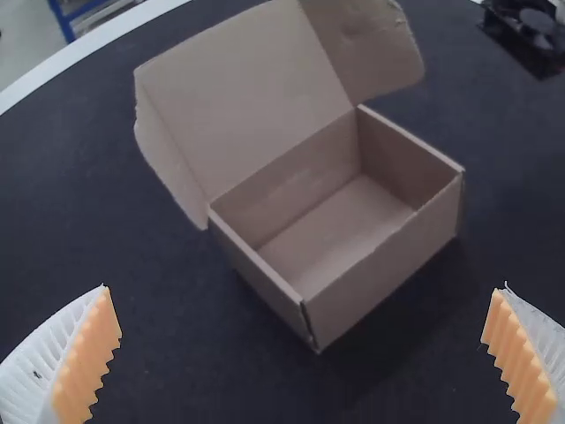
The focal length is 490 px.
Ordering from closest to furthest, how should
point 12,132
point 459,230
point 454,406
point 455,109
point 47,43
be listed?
point 454,406, point 459,230, point 455,109, point 12,132, point 47,43

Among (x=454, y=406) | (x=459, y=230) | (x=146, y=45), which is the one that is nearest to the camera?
(x=454, y=406)

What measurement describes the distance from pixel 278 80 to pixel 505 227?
25.2 cm

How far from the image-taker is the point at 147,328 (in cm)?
42.6

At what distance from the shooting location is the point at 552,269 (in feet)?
1.300

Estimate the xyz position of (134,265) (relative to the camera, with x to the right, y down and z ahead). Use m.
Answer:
(-0.175, 0.046, 0.475)

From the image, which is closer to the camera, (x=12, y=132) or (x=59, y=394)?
(x=59, y=394)

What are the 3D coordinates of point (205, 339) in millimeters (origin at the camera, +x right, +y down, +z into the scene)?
(-87, 104, 411)

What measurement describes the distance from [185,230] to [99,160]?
0.678ft

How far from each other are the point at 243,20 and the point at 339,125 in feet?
0.444

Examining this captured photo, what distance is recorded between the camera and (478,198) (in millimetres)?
462

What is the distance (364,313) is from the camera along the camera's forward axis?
399 mm

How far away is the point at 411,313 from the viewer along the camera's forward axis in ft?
1.303

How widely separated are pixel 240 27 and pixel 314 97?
0.094 meters

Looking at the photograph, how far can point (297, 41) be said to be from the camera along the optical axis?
39.6 centimetres

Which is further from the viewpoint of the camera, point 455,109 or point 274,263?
point 455,109

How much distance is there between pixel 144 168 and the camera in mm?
571

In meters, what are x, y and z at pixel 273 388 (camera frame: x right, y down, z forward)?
(-0.025, 0.135, 0.374)

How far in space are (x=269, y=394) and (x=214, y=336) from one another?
3.00 inches

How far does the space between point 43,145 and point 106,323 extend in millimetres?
661

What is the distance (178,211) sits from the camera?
51.4 centimetres

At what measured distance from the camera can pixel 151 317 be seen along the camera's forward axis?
43.3cm

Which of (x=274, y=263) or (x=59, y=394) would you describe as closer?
(x=59, y=394)
